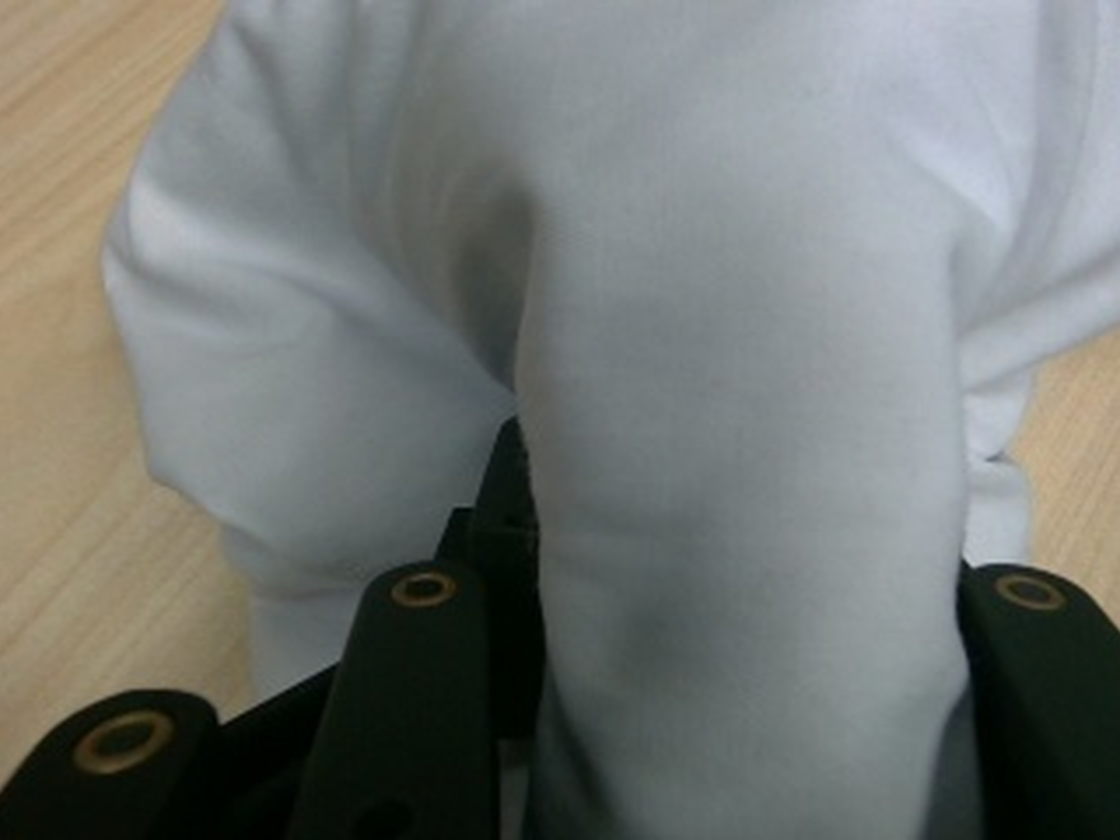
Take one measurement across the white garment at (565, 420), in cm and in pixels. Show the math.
Physical size ~ 12.6 cm
Edge pixels: (145, 420), (1016, 420)
Size in the image = 1016 - 145 = 871 px
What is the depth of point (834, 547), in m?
0.057
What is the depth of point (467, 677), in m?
0.063
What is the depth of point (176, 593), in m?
0.123
